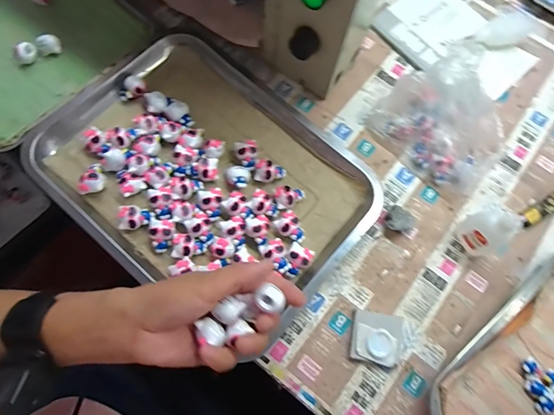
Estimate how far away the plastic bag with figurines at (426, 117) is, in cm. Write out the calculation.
Endpoints: (482, 46), (388, 150)
Actual span ~ 16.2 cm
Span in pixels = sqrt((482 - 388)**2 + (150 - 46)**2) = 140 px
Focal length ~ 360 px
Distance = focal length * actual span / span in pixels = 360 * 16.2 / 140 = 41.7 cm
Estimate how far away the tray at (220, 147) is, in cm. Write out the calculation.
Endpoints: (71, 100), (305, 303)
Actual span ~ 36.3 cm
Span in pixels = sqrt((305 - 71)**2 + (303 - 100)**2) = 310 px
Distance = focal length * actual span / span in pixels = 360 * 36.3 / 310 = 42.2 cm
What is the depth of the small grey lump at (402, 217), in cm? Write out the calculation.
Endpoints: (387, 213), (414, 227)
Actual span ~ 3.5 cm
Span in pixels = sqrt((414 - 387)**2 + (227 - 213)**2) = 30 px
Distance = focal length * actual span / span in pixels = 360 * 3.5 / 30 = 42.0 cm
